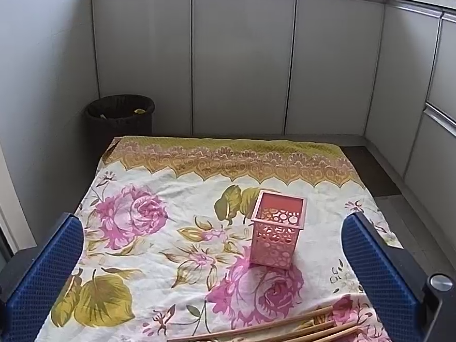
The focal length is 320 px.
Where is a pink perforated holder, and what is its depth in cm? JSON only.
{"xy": [270, 243], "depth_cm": 46.3}
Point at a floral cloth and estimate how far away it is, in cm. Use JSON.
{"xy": [163, 267], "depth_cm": 48.0}
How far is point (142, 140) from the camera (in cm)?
85.0
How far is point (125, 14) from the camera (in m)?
1.168
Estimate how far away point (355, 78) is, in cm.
130.5
